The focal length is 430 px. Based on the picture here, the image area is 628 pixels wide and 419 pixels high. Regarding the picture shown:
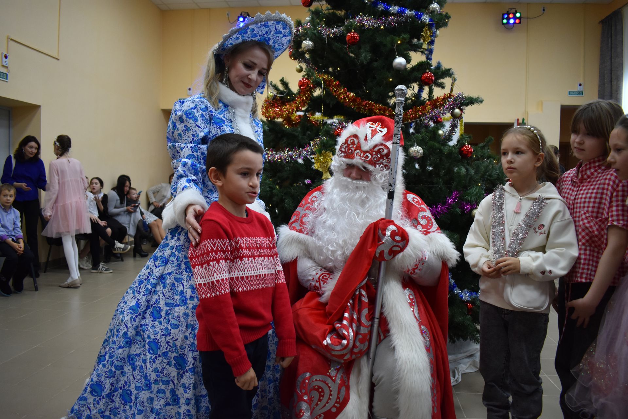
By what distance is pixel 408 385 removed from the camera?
1666mm

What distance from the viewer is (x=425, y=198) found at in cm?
290

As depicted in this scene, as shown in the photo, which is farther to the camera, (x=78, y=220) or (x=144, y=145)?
(x=144, y=145)

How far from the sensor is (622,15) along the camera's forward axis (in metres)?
8.09

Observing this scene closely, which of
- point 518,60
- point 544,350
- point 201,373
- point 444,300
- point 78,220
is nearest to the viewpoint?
point 201,373

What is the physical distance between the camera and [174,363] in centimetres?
170

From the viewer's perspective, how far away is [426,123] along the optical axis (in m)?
3.05

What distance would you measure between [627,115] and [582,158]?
0.33 metres

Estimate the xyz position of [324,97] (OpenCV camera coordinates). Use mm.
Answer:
(78, -827, 3150)

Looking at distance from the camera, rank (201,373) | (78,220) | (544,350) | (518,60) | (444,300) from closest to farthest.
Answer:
(201,373)
(444,300)
(544,350)
(78,220)
(518,60)

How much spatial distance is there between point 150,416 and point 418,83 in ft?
8.53

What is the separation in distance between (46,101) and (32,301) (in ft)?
10.6

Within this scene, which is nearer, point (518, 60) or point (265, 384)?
point (265, 384)

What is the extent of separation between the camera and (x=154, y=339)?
67.5 inches

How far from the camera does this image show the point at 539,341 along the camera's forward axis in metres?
1.83

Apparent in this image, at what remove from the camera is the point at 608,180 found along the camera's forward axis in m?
1.76

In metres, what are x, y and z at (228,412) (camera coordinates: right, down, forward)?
(-0.29, 0.70, 1.47)

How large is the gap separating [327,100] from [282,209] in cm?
86

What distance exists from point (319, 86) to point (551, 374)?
256cm

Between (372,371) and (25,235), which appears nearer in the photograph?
(372,371)

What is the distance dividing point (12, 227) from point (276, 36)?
14.4 ft

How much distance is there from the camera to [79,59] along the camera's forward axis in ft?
22.9

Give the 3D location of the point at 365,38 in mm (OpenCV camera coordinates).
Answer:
(357, -1185, 2969)
